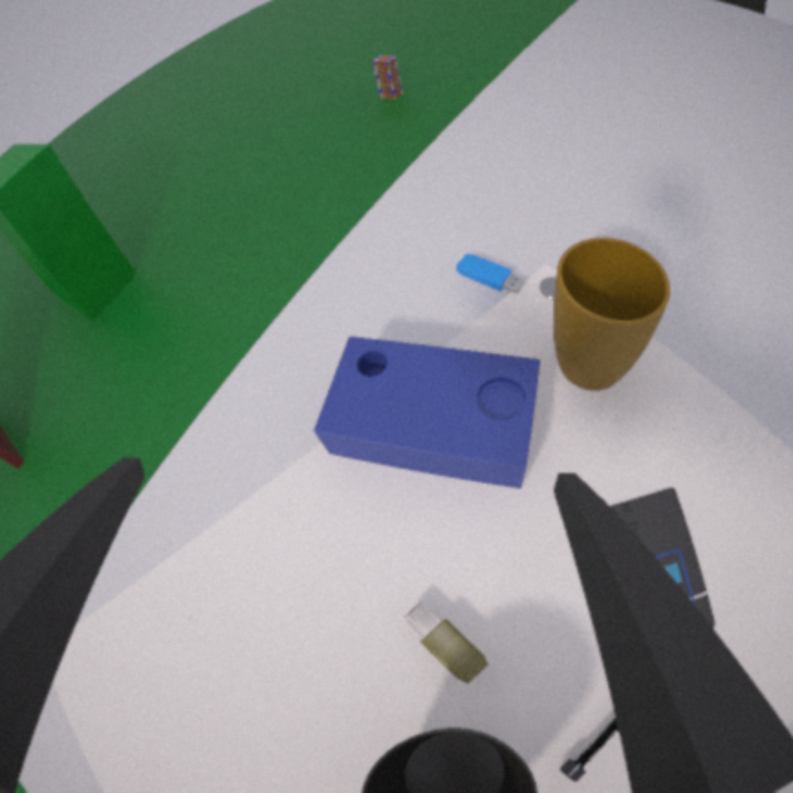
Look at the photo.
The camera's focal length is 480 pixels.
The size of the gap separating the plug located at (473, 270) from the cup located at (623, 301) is 47 mm.
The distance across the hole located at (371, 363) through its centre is 18 mm.
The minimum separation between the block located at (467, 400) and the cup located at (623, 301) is 14 mm.
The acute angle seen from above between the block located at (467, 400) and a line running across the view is 15°.
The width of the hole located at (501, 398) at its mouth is 26 mm.
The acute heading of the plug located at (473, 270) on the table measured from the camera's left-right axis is 37°.
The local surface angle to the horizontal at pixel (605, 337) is 89°.
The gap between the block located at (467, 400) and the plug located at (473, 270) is 73 mm.
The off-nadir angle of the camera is 31°.
